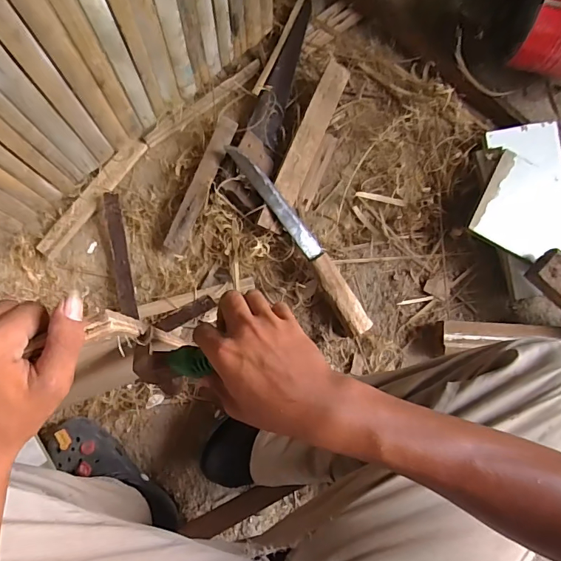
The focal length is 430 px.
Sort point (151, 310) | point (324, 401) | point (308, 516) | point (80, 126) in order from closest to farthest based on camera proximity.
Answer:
point (324, 401) → point (308, 516) → point (80, 126) → point (151, 310)

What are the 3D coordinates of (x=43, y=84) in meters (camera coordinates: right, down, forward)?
(-0.297, -0.241, 0.561)

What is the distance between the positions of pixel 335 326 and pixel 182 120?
44.8 cm

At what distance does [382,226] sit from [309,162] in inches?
6.60

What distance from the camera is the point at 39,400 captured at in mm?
258

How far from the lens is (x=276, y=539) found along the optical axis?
39.9 centimetres

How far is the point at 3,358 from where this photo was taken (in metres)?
0.246

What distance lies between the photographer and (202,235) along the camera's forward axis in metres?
0.754

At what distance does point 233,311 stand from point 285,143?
1.702 feet

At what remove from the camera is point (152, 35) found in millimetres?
629

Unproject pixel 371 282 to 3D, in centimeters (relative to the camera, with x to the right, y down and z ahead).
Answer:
(16.2, 0.9, 78.1)

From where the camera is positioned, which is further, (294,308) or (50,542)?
(294,308)

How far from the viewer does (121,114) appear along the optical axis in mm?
700

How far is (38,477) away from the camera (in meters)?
0.450

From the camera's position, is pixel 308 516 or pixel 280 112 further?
pixel 280 112

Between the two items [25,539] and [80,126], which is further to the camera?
[80,126]

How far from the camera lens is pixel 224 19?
703 millimetres

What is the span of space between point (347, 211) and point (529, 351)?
39.4 centimetres

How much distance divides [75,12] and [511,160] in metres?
0.672

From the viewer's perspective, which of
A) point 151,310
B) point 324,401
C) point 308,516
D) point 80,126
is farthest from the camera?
point 151,310

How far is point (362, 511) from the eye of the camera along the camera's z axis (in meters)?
0.399

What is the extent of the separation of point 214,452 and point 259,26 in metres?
0.702

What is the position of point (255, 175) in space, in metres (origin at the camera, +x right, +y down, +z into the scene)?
(-0.043, -0.167, 0.730)
